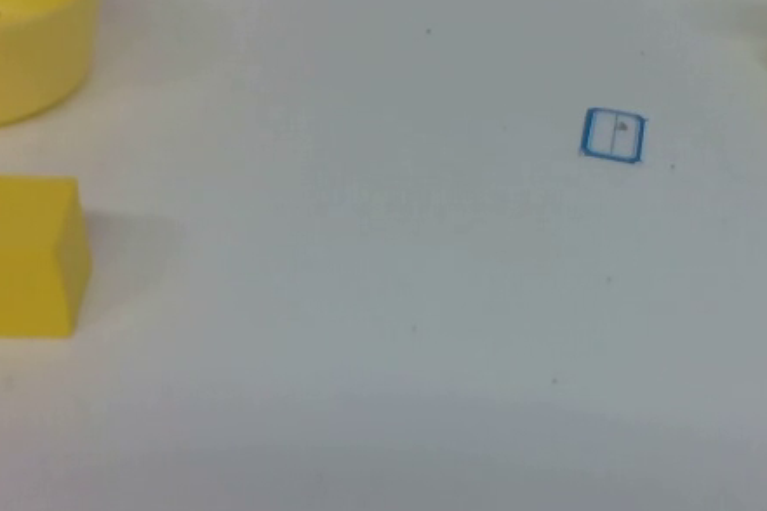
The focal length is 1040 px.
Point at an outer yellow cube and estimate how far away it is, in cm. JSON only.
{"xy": [9, 256], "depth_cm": 30.7}
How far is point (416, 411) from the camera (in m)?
0.324
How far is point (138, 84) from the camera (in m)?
0.445
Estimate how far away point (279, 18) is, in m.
0.500
